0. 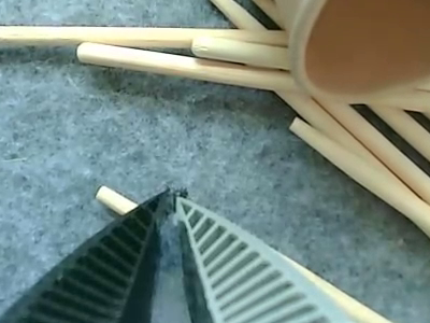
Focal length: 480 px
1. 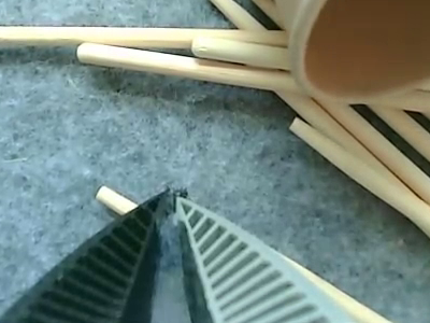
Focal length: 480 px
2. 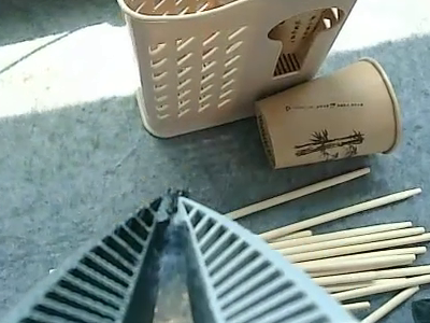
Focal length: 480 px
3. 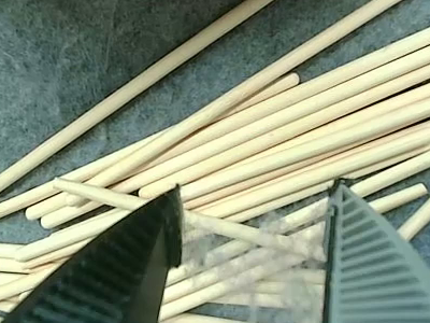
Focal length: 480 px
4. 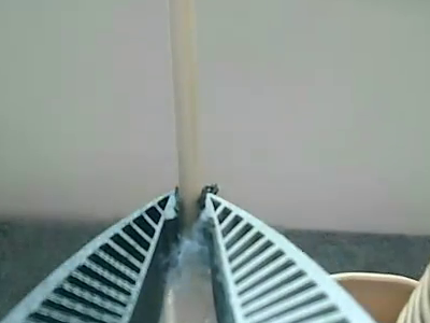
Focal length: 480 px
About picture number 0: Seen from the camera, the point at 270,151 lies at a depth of 0.138m.
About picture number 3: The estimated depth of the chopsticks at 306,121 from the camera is 0.177m.
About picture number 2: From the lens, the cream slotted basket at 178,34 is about 0.257m away.
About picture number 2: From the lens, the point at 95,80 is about 0.402m away.
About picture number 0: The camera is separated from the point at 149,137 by 0.139m.
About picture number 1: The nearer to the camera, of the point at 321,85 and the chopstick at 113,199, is the point at 321,85.
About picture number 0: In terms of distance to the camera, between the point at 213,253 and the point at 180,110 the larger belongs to the point at 180,110.
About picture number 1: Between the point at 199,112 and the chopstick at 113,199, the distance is 0.034m.
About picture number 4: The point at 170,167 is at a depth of 0.353m.
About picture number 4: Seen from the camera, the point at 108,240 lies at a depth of 0.110m.
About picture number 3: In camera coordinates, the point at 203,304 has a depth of 0.197m.
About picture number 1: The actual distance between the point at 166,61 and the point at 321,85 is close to 0.047m.
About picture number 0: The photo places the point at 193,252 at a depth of 0.108m.
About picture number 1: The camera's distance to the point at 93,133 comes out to 0.140m.
